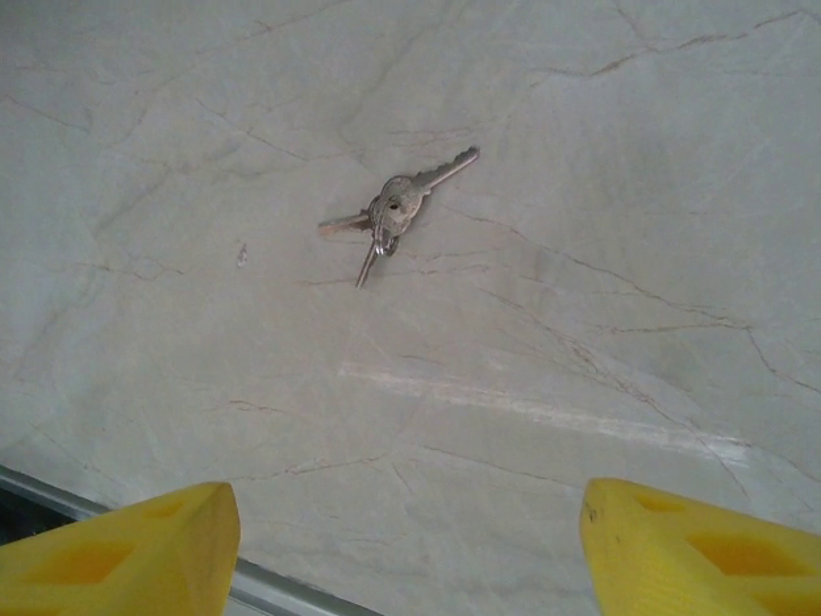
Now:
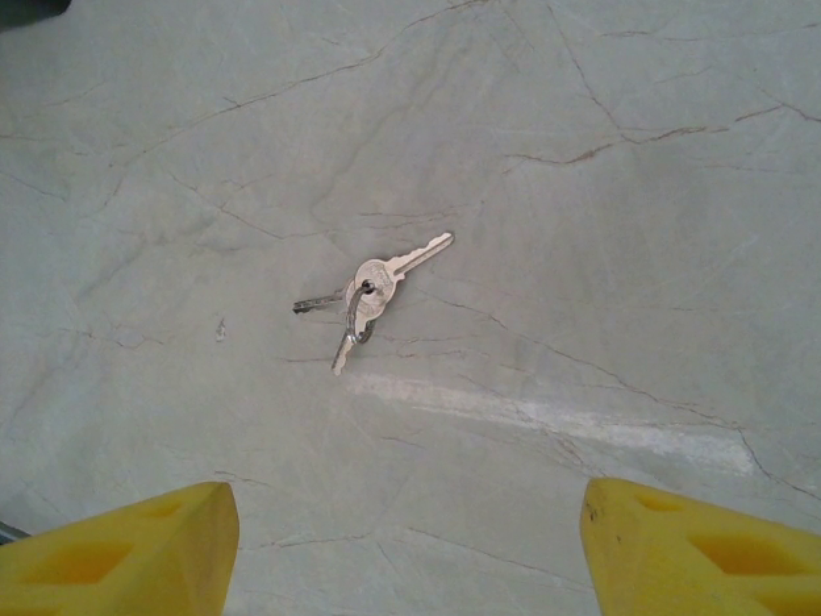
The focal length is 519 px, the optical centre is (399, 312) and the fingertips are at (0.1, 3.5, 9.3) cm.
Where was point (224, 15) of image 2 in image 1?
out of view
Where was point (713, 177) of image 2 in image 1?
[732, 82]
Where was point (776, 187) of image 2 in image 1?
[790, 91]
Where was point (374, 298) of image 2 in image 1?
[399, 215]
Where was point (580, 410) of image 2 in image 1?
[597, 317]
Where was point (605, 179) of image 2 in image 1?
[628, 89]
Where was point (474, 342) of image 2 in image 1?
[495, 255]
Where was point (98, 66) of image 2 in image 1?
out of view
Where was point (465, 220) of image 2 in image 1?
[491, 134]
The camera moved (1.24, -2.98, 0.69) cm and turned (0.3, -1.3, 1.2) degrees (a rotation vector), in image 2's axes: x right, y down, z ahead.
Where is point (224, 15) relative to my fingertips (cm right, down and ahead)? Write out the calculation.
Match in image 1: out of view, so can't triangulate
Estimated depth ≈ 18.4 cm
Right of the camera ≈ -6.3 cm
Down from the camera ≈ -10.7 cm
From the fingertips = (right, down, depth) - fingertips = (-6.3, -10.7, 18.4) - (0.1, 3.5, 9.3) = (-6.4, -14.2, 9.1) cm
Is that point where the fingertips would close? no
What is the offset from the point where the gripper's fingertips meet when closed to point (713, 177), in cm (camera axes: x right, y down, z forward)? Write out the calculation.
Match in image 1: (732, 82)
Lens distortion: small
With the camera's turn undone = (732, 82) rotated by (-0.3, 1.3, -1.2) degrees = (743, 75)
Parallax in y = 75 - 177 = -102 px
Pixels from centre = 75 - 312 = -237 px
Depth = (focal length * move down - pixels from centre * move ahead) / parallax = (519 * (-2.98) - (-237) * 0.69) / (-102) = (-1546.62 - (-163.53)) / (-102) = -1383.09 / (-102) = 13.6 cm
Right of the camera ≈ 8.4 cm
Down from the camera ≈ -3.6 cm
From the fingertips = (right, down, depth) - fingertips = (8.4, -3.6, 13.6) - (0.1, 3.5, 9.3) = (8.3, -7.1, 4.3) cm
Is that point where the fingertips would close? no
